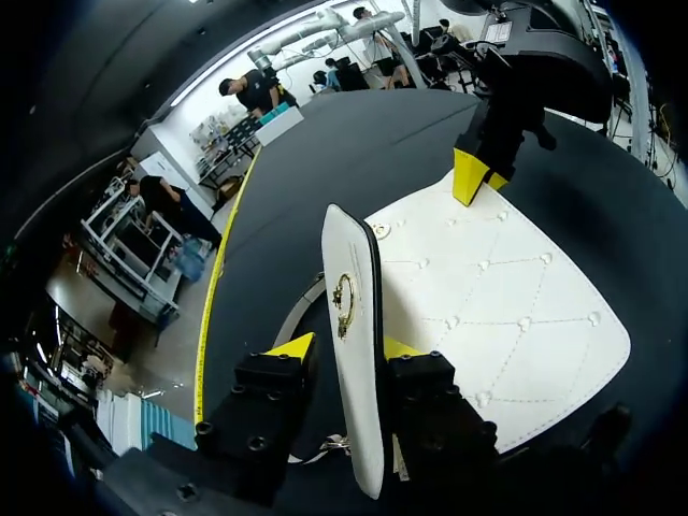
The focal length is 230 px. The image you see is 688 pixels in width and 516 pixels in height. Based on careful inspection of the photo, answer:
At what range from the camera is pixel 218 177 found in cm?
481.0

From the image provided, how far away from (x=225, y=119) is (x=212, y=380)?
5978mm

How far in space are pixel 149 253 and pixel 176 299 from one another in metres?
0.848

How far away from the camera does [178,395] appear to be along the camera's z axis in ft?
4.862

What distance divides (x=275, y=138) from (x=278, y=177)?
906mm

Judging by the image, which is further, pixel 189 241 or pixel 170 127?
pixel 170 127

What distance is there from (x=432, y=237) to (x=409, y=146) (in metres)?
0.258

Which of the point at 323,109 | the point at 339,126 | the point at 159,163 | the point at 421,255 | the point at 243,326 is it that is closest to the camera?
the point at 421,255

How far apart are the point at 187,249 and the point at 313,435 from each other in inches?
134.83

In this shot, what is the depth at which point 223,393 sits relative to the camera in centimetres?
21.4

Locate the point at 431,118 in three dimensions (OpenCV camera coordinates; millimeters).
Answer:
(184, -289, 390)

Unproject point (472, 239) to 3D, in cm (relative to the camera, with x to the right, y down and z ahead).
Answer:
(9.1, -1.2, 14.2)

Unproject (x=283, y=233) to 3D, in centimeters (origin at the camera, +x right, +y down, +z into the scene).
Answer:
(-10.1, -3.7, 36.9)

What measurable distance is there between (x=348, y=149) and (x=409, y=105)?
0.243 m

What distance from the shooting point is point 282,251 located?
13.22 inches

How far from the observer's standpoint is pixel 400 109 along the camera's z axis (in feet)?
1.693

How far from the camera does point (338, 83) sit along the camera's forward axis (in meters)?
3.791

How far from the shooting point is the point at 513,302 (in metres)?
0.103

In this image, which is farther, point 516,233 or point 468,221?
point 468,221

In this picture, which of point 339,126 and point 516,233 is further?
point 339,126

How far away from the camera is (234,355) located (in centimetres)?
24.6

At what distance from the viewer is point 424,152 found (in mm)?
318

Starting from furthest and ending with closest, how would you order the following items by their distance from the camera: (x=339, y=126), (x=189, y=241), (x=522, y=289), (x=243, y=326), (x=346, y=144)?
(x=189, y=241)
(x=339, y=126)
(x=346, y=144)
(x=243, y=326)
(x=522, y=289)
